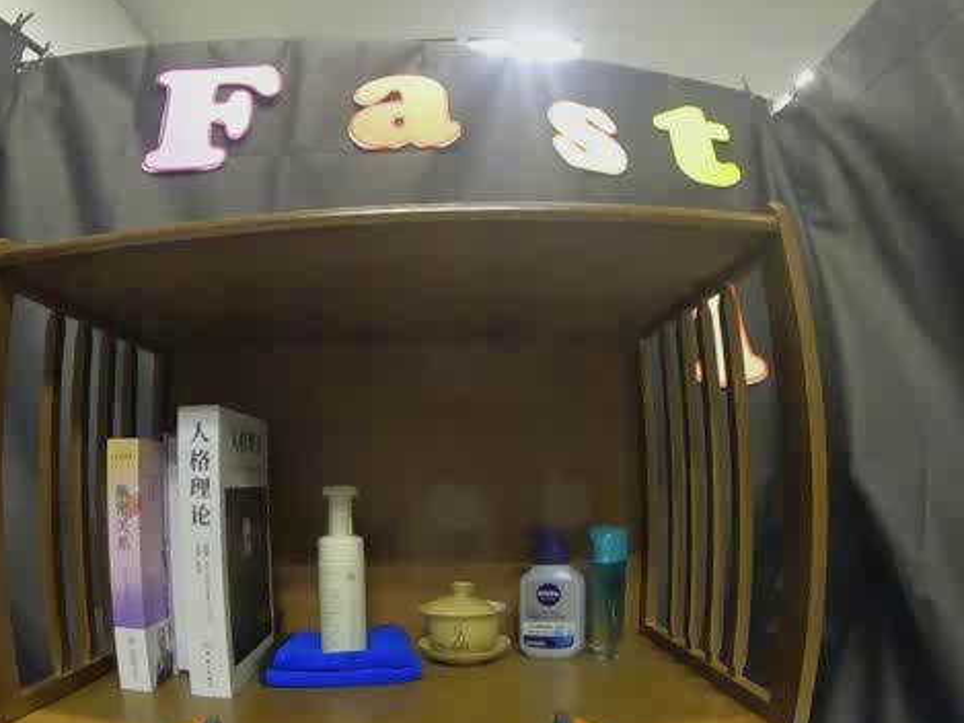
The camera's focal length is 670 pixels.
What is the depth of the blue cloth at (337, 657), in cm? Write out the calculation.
Real span ≈ 12.4 cm
Edges: (270, 663), (416, 652)
Apparent span = sqrt((416 - 270)^2 + (663 - 652)^2) = 146 px
Distance from the camera = focal length * real span / apparent span = 670 * 12.4 / 146 = 56.9 cm
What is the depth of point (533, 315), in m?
0.609
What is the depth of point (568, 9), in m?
1.594
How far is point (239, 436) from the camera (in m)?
0.562
